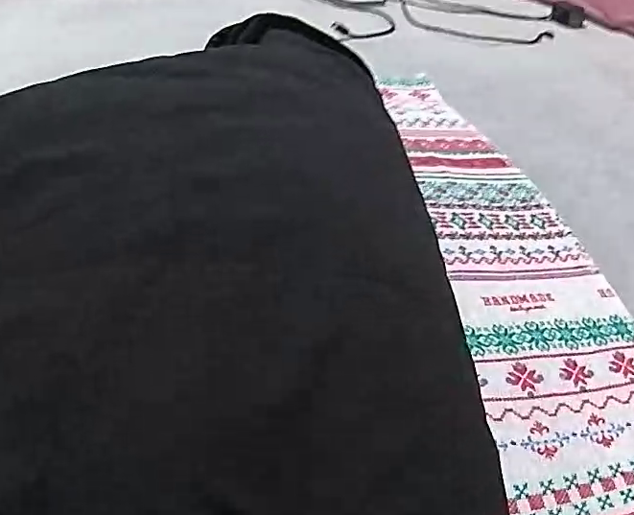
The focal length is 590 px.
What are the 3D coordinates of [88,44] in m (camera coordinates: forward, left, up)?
(0.620, 0.239, 0.258)

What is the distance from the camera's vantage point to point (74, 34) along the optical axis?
674 mm

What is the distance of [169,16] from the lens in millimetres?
712

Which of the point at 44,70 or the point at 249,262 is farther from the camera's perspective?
the point at 44,70

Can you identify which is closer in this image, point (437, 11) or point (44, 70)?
point (44, 70)

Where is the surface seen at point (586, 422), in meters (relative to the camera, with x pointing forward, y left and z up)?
(0.193, -0.098, -0.051)

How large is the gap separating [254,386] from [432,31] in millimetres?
624

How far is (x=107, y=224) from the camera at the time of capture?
0.516 ft

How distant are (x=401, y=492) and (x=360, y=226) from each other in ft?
0.253

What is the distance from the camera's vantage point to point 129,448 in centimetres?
12.2

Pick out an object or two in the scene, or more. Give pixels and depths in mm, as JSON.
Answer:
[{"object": "grey bed", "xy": [622, 145], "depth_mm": 429}]

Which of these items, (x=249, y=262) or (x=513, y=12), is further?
(x=513, y=12)

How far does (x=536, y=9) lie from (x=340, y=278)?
944 millimetres

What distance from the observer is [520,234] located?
29.2 centimetres

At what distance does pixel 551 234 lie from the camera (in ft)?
0.970

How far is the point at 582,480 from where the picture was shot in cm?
17.3

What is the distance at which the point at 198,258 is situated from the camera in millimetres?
153

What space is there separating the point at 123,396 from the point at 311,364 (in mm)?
45
